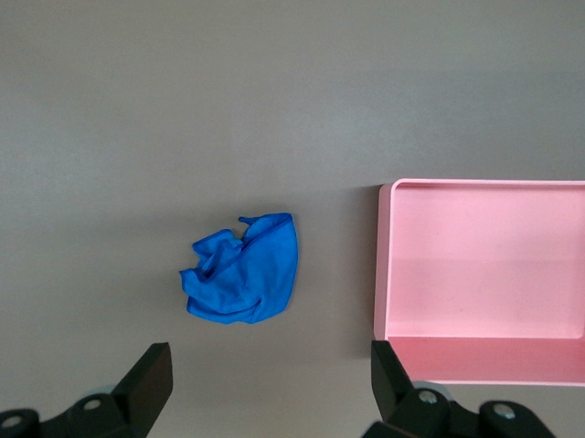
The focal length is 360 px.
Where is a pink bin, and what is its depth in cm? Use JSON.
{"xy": [480, 271], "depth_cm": 49.5}
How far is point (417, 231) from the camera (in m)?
0.489
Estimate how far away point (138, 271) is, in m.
0.510
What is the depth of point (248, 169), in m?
0.486
